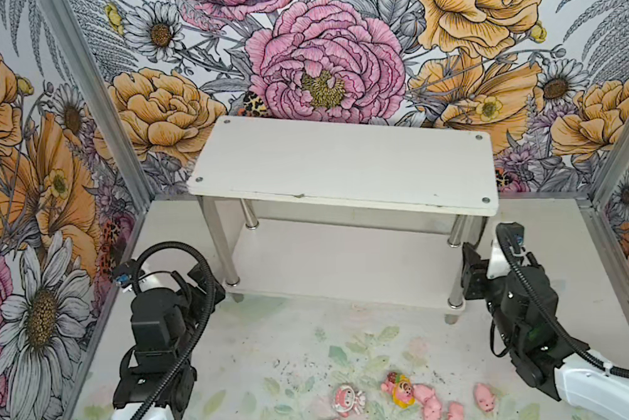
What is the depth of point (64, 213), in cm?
91.7
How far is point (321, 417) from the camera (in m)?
0.869
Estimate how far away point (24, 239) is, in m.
0.807
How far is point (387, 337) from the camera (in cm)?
98.6
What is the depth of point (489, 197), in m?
0.748
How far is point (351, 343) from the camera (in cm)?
97.3
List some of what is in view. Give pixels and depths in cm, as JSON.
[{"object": "pink pig toy", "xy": [483, 396], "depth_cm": 88.3}, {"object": "pink pig toy left pair", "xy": [431, 409], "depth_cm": 85.3}, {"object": "pink pig toy", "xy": [456, 411], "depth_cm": 87.7}]
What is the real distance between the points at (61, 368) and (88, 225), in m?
0.292
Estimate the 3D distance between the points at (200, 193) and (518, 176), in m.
0.829
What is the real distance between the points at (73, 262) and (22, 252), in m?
0.150
